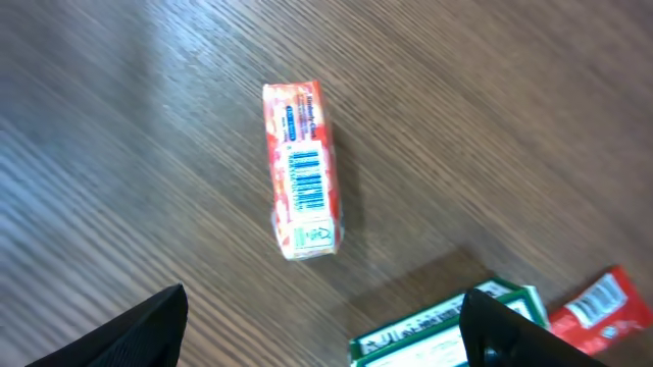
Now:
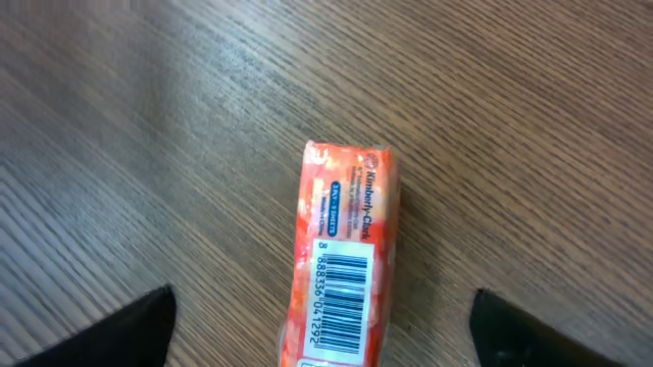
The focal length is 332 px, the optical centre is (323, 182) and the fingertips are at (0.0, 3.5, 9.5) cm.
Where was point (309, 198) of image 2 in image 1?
[273, 120]
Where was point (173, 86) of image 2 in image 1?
[153, 37]
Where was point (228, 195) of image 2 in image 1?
[200, 129]
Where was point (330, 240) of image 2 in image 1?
[292, 143]
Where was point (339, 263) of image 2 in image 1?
[301, 156]
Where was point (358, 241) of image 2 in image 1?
[310, 140]
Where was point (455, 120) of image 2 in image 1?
[372, 82]
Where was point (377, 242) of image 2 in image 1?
[321, 138]
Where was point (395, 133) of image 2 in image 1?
[330, 88]
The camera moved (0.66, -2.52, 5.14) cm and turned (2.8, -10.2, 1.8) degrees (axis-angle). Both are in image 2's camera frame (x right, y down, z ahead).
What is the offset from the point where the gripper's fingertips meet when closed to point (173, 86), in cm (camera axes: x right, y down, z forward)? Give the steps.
In image 1: (153, 37)
Lens distortion: small
With the camera's turn undone = (153, 37) rotated by (-2.8, 10.2, -1.8) degrees = (221, 69)
Shift in x = 221 - 173 = 48 px
Pixels from centre = 221 - 323 = -102 px
Depth = (focal length * move right - pixels from centre * move ahead) / shift = (332 * 0.66 - (-102) * 5.14) / 48 = (219.12 - (-524.28)) / 48 = 743.4 / 48 = 15.5 cm
Right of the camera = (x - centre x) * depth / focal length = (173 - 323) * 15.5 / 332 = -7.0 cm
Down from the camera = (y - centre y) * depth / focal length = (86 - 182) * 15.5 / 332 = -4.5 cm
Offset = (right, down, depth) - fingertips = (-7.0, -4.5, 15.5) - (0.0, 3.5, 9.5) = (-7.0, -8.0, 6.0) cm
Between the fingers? no
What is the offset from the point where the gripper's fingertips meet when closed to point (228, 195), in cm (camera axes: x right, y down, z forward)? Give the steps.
In image 1: (200, 129)
Lens distortion: small
With the camera's turn undone = (200, 129) rotated by (-2.8, 10.2, -1.8) degrees = (263, 150)
Shift in y = 150 - 195 = -45 px
Pixels from centre = 150 - 182 = -32 px
Depth = (focal length * move down - pixels from centre * move ahead) / shift = (332 * (-2.52) - (-32) * 5.14) / (-45) = (-836.64 - (-164.48)) / (-45) = -672.16 / (-45) = 14.9 cm
Right of the camera = (x - centre x) * depth / focal length = (228 - 323) * 14.9 / 332 = -4.3 cm
Down from the camera = (y - centre y) * depth / focal length = (195 - 182) * 14.9 / 332 = 0.6 cm
Offset = (right, down, depth) - fingertips = (-4.3, 0.6, 14.9) - (0.0, 3.5, 9.5) = (-4.3, -2.9, 5.4) cm
Between the fingers? no
